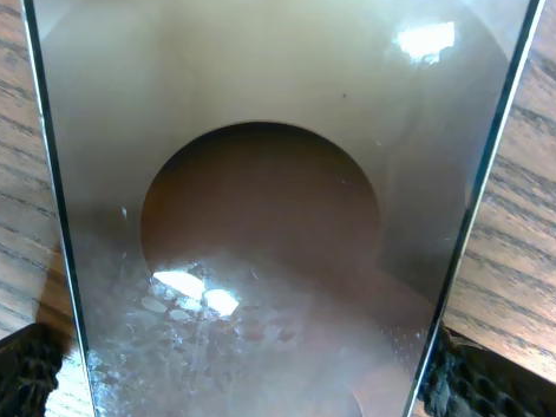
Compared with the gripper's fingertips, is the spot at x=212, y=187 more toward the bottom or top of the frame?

top

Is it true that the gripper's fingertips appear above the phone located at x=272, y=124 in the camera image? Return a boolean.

false

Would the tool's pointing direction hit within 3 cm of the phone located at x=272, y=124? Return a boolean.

false

